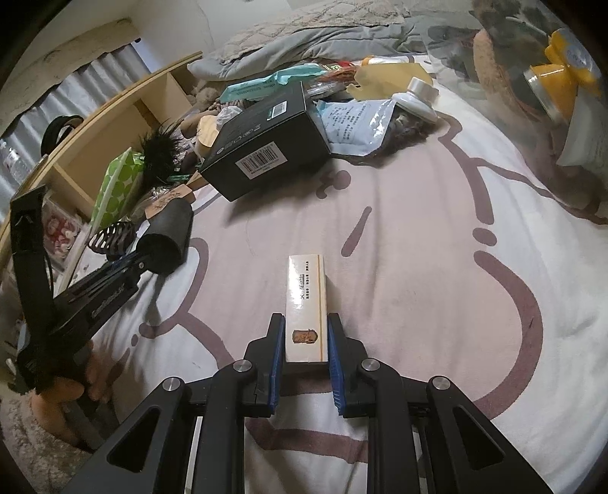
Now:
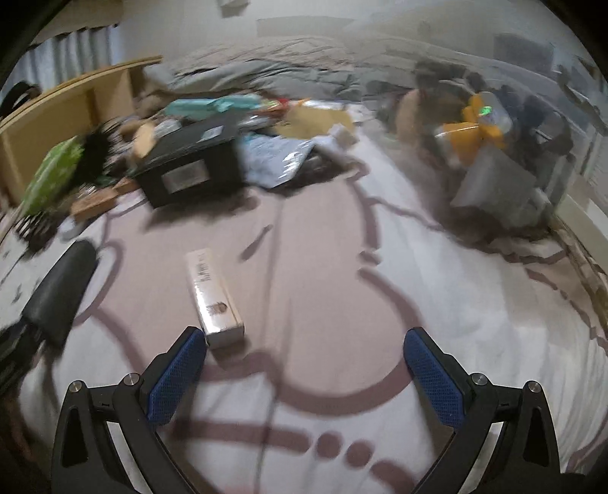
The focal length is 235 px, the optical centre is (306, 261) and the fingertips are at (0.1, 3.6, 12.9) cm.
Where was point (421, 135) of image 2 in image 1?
[507, 81]
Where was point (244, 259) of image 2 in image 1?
[346, 250]
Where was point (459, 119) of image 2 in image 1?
[546, 60]
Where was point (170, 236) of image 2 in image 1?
[257, 227]
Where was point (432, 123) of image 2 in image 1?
[515, 67]
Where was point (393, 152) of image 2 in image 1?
[480, 104]
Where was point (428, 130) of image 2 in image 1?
[513, 75]
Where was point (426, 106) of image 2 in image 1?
[500, 47]
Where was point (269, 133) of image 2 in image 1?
[341, 98]
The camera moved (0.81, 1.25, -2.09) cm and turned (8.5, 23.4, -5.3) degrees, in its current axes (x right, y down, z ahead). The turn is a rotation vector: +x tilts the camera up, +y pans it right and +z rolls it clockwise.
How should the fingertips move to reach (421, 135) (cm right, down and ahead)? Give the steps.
Same point in image 1: (507, 81)
Lens distortion: too large to triangulate
Estimated depth ≈ 20.6 cm
Right of the camera ≈ 12.4 cm
Down from the camera ≈ -13.8 cm
Offset = (right, down, depth) - fingertips = (12.4, -13.8, 20.6) - (0.1, 3.6, 12.9) = (12.3, -17.4, 7.7) cm
Between the fingers? no
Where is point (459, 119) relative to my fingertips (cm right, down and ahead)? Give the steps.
Same point in image 1: (546, 60)
Lens distortion: too large to triangulate
Estimated depth ≈ 14.8 cm
Right of the camera ≈ 13.8 cm
Down from the camera ≈ -12.8 cm
Offset = (right, down, depth) - fingertips = (13.8, -12.8, 14.8) - (0.1, 3.6, 12.9) = (13.7, -16.4, 1.9) cm
Between the fingers? no
